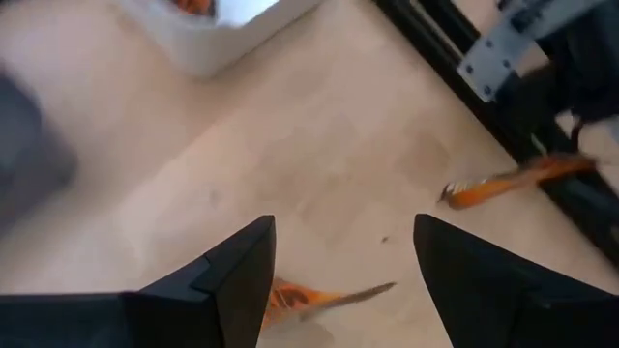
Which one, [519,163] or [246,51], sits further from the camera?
[519,163]

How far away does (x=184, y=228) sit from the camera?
23.0 cm

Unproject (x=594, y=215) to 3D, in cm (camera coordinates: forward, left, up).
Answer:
(35.2, -32.1, -4.3)

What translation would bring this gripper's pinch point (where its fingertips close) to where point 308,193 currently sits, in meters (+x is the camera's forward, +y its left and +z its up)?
(0.159, 0.014, 0.005)

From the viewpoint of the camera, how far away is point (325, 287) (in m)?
0.257

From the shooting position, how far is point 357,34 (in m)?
0.323

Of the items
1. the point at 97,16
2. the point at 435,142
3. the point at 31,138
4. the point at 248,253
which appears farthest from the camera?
the point at 435,142

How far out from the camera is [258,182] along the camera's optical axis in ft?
0.840

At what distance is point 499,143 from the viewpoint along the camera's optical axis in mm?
362

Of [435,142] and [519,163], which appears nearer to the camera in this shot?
[435,142]

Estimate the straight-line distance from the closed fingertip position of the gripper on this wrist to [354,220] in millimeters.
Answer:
172

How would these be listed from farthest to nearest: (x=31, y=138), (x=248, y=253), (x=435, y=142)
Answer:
(x=435, y=142), (x=31, y=138), (x=248, y=253)

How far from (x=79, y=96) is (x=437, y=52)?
13.16 inches

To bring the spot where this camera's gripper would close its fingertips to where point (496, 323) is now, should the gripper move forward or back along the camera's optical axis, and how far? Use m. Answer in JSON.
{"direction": "back", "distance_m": 0.045}

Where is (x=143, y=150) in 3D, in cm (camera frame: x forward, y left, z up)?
(23.2, 12.5, 2.0)

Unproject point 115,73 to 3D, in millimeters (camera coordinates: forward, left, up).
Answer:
(236, 149, 79)

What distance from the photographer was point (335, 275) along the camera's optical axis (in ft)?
0.857

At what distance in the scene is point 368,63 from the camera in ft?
1.049

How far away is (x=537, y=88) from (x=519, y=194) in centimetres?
12.0

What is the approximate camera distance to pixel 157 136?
23.7 cm

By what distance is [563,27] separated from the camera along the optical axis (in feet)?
0.913

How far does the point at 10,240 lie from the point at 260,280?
200mm

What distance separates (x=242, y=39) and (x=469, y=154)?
0.262m

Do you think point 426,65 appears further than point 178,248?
Yes

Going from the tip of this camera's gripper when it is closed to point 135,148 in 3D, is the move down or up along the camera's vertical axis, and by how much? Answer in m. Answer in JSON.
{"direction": "up", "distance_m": 0.040}

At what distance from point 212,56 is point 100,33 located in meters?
0.092

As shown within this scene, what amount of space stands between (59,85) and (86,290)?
0.145 metres
